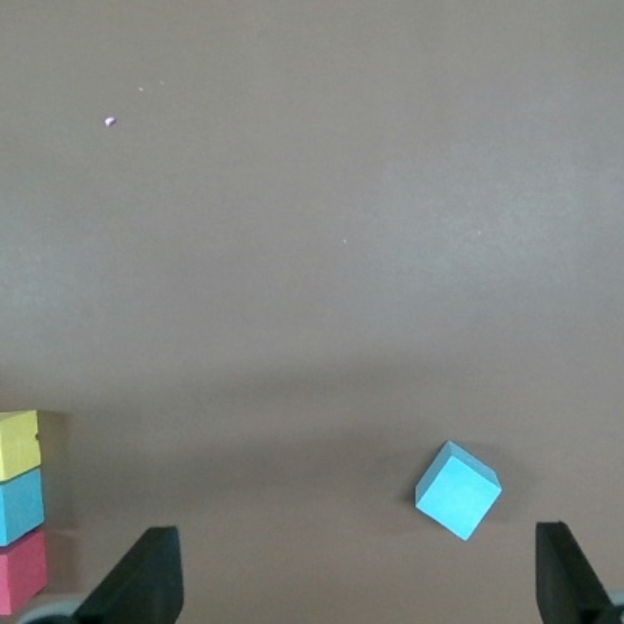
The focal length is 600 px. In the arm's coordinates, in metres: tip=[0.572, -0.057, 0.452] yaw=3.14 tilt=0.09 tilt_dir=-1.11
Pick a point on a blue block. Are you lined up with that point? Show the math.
Blue block: at (456, 492)
Where the gripper would land: (405, 355)
Offset right in the image ≈ 0.048 m
Offset up in the image ≈ -0.124 m
Image right, in the arm's axes = (cos(yaw), sin(yaw)) = (cos(3.14), sin(3.14)) = (-1.000, 0.002)
Image up, in the arm's axes = (-sin(yaw), cos(yaw)) = (-0.002, -1.000)
Move = offset right * image right + offset up * image up = 0.048 * (-1.000, 0.002) + (-0.124) * (-0.002, -1.000) = (-0.048, 0.124) m
New position = tip + move = (0.572, -0.057) + (-0.048, 0.124) = (0.524, 0.067) m
Length of the move = sqrt((-0.048)^2 + 0.124^2) = 0.133 m
Lined up (within 0.02 m)? 0.133 >= 0.02, so no
